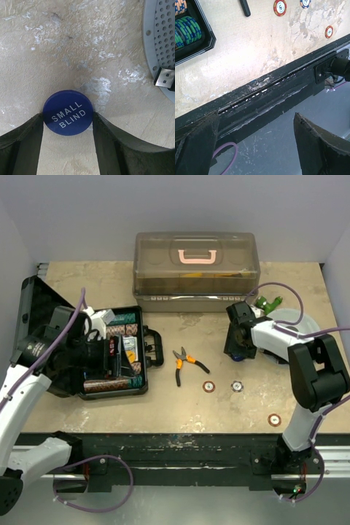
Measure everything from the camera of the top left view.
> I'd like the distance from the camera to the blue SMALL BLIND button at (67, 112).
The camera sees the blue SMALL BLIND button at (67, 112) at a depth of 142 mm.
